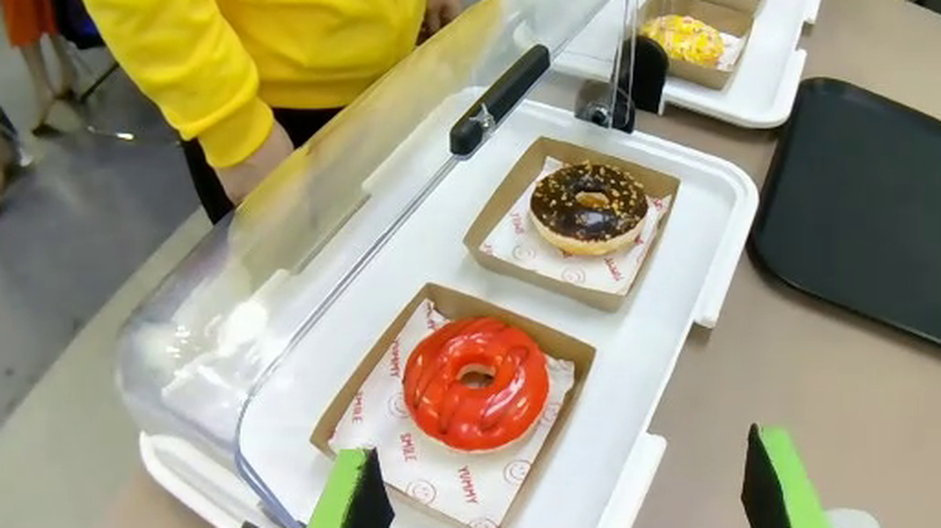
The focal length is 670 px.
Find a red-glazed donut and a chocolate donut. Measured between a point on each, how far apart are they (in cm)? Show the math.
Red-glazed donut: pixel (463, 417), depth: about 38.9 cm
Chocolate donut: pixel (589, 208), depth: about 51.0 cm
Gap in the image plane: about 16.0 cm
Depth gap = 51.0 - 38.9 = 12.1 cm
Straight-line distance = sqrt(gap in the image plane^2 + depth gap^2) = sqrt(16.0^2 + 12.1^2) = 20.1 cm
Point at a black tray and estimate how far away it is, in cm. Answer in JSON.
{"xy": [883, 220], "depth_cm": 56.0}
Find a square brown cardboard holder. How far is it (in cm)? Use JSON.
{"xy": [657, 184], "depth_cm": 55.2}
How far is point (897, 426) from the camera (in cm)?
41.9
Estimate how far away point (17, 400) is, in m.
1.42
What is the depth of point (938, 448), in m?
0.40
